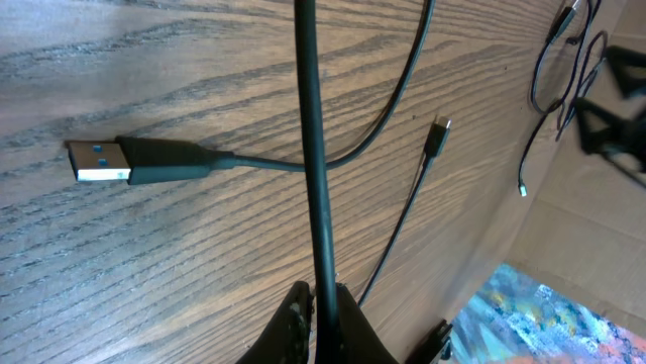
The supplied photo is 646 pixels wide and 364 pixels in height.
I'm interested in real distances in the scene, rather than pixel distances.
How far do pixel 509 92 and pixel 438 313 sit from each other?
38.9 centimetres

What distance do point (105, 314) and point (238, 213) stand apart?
0.062 meters

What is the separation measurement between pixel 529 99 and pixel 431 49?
287 millimetres

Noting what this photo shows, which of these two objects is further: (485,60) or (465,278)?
(465,278)

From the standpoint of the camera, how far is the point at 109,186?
105 millimetres

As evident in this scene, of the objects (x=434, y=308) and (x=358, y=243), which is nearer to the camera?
(x=358, y=243)

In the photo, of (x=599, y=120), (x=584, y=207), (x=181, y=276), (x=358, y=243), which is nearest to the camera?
(x=181, y=276)

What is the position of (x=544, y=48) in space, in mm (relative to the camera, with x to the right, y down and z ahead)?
(250, -152, 368)

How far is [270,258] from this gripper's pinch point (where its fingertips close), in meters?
0.087

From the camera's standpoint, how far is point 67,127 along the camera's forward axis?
0.298 ft

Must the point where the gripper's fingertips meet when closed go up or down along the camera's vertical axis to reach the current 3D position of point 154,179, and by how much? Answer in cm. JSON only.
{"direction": "up", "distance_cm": 3.5}

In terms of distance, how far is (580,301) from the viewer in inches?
31.99

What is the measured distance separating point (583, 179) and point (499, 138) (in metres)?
0.535

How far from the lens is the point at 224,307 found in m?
0.168

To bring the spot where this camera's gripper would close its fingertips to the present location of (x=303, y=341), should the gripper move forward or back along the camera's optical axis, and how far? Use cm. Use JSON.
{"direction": "back", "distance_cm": 2.2}

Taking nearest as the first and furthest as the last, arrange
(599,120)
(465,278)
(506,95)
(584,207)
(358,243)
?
(358,243), (506,95), (599,120), (465,278), (584,207)

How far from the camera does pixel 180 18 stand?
10.0 cm

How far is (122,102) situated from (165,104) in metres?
0.012

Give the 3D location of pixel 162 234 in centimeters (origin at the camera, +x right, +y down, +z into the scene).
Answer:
(-6.2, 2.0, 12.5)

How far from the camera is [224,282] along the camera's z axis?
160 millimetres

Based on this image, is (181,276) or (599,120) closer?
(181,276)

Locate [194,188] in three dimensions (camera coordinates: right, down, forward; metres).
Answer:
(-0.050, 0.002, 0.127)

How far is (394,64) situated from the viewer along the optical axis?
184mm

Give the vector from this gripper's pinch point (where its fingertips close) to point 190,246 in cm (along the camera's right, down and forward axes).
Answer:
(-5.5, -0.7, 4.2)

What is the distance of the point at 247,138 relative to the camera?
13.5 centimetres

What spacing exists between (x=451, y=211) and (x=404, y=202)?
13.2 centimetres

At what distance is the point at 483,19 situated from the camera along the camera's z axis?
23.9 centimetres
